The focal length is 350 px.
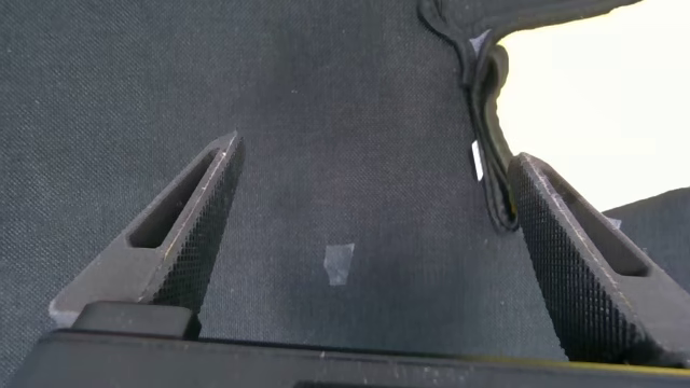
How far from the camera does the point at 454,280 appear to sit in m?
0.231

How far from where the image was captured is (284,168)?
211mm

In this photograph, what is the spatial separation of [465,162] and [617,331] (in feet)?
0.563

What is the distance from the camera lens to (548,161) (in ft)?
0.802

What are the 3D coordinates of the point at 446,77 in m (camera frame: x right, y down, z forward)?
(0.074, -0.078, 0.236)

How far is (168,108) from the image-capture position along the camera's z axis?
19.6cm

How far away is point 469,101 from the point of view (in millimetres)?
236

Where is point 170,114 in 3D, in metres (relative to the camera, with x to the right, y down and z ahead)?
(-0.095, -0.044, 0.196)

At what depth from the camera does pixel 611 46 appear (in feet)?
0.842

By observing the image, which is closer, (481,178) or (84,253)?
(84,253)

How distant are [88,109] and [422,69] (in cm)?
20.0

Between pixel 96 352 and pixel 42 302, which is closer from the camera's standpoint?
pixel 96 352

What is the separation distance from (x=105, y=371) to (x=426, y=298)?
0.664 feet

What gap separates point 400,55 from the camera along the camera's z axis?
23.0 centimetres

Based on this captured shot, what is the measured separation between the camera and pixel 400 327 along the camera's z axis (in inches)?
8.74

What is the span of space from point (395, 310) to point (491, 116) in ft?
0.467

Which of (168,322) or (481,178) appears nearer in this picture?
(168,322)
